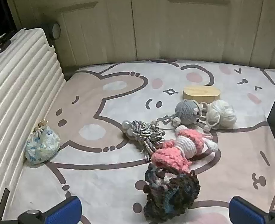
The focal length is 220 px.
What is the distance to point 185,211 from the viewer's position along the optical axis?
1.152ft

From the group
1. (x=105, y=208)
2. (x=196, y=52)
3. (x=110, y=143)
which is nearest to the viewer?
(x=105, y=208)

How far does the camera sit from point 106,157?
0.463 m

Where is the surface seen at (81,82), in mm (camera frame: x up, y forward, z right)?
(95, 692, -178)

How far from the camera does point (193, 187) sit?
1.108ft

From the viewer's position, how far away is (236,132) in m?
0.455

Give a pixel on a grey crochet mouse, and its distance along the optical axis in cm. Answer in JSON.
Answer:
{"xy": [187, 112], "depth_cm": 46.1}

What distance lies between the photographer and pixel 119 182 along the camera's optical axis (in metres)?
0.417

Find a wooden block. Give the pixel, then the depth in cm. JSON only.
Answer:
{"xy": [201, 93], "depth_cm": 51.1}

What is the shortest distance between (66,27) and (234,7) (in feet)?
1.647

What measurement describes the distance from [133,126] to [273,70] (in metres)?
0.493

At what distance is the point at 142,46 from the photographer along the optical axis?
0.685 meters

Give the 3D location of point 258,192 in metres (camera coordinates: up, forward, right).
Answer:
(-0.142, 0.347, 0.221)

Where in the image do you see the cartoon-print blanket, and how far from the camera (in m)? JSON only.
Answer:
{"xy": [102, 173], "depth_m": 0.437}

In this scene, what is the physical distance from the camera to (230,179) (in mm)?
379

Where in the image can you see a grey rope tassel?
(145,132)

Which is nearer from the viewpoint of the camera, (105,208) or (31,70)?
(105,208)

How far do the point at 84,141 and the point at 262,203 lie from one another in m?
0.399

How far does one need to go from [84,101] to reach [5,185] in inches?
12.10

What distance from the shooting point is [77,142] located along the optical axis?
50.7cm

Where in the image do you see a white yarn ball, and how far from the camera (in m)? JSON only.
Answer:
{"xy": [222, 113], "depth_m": 0.449}

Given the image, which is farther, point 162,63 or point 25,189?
point 162,63
